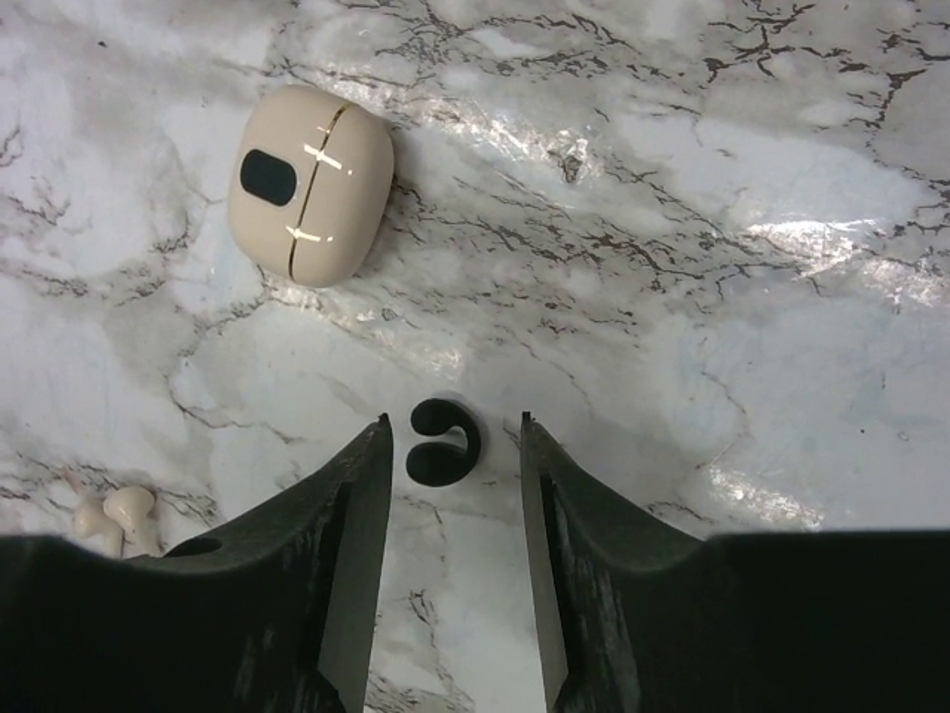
The pale beige pebble-shaped case at 312,178 measures 4.3 cm across.
The distance from the camera to the pale beige pebble-shaped case at 312,178 is 15.6 cm.
A straight line from the pale beige pebble-shaped case at 312,178 to the black earbud at 434,464 would be 9.2 cm long.
From the lens, the black earbud at 434,464 is about 18.5 cm away.
